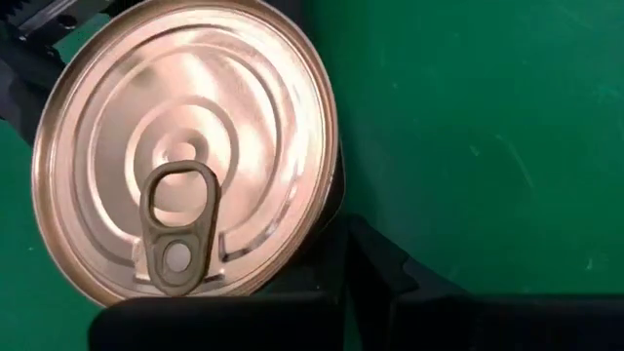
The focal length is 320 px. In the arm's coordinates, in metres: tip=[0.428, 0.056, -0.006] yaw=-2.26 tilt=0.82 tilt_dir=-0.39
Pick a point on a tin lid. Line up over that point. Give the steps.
Tin lid: at (193, 83)
Going straight down, the gripper lands at: (347, 230)
Gap right in the picture: about -0.037 m
Gap up in the picture: about 0.039 m
Picture right, in the arm's axes = (cos(yaw), sin(yaw)) = (cos(-2.26), sin(-2.26)) = (-0.636, -0.772)
Picture up, in the arm's axes = (-sin(yaw), cos(yaw)) = (0.772, -0.636)
Move = gap right * picture right + gap up * picture up = -0.037 * (-0.636, -0.772) + 0.039 * (0.772, -0.636) = (0.054, 0.004) m
Goal = tip + move = (0.428, 0.056) + (0.054, 0.004) = (0.482, 0.060) m
Length of the move = sqrt(0.054^2 + 0.004^2) = 0.054 m
Lined up before the move (within 0.02 m)? 0.054 >= 0.02, so no
